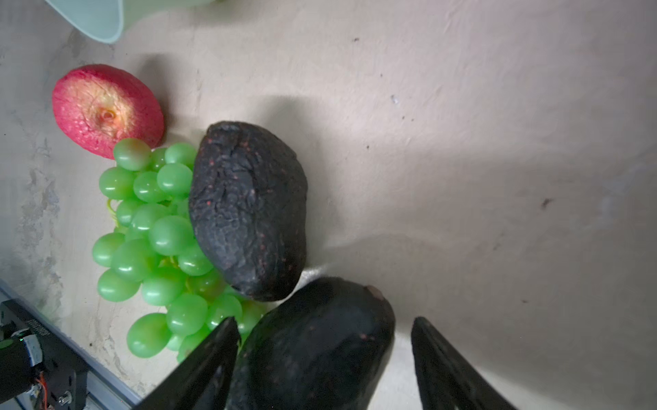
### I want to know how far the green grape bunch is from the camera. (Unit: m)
0.113

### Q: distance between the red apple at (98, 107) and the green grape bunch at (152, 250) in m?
0.095

